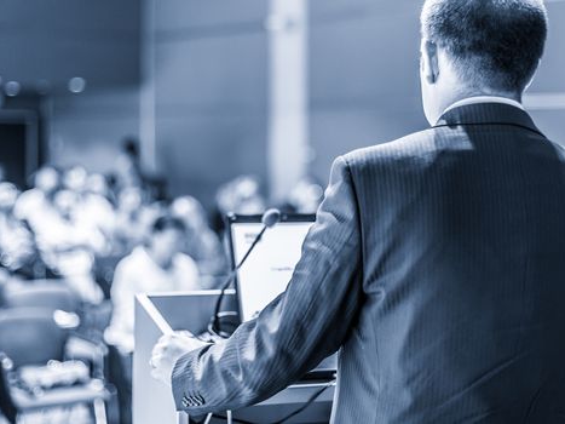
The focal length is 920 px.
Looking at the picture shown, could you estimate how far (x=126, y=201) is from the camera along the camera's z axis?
33.6 ft

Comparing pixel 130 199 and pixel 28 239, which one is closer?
pixel 28 239

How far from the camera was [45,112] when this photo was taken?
1498 cm

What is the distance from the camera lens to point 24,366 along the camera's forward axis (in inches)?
208

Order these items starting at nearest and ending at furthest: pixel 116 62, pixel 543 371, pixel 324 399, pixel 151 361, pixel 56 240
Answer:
pixel 543 371 → pixel 151 361 → pixel 324 399 → pixel 56 240 → pixel 116 62

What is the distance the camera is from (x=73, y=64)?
12547mm

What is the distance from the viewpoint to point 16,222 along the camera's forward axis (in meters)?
9.08

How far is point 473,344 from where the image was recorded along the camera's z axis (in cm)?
128

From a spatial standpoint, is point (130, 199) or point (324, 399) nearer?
point (324, 399)

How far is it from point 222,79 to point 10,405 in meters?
7.61

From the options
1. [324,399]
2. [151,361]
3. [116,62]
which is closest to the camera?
[151,361]

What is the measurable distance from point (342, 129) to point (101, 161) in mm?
5214

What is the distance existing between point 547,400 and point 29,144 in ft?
47.6

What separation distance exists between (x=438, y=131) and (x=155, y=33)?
1209cm

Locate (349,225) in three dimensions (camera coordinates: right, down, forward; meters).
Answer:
(0.09, 0.02, 1.30)

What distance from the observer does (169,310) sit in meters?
2.48

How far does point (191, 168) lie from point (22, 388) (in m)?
7.46

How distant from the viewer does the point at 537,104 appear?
845 centimetres

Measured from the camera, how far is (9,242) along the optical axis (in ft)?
28.8

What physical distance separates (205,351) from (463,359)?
50 centimetres

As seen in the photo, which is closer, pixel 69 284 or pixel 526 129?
pixel 526 129

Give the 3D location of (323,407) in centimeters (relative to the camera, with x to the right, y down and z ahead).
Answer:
(11, 54, 252)

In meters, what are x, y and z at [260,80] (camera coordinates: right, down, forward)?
(-0.27, -1.63, 11.42)
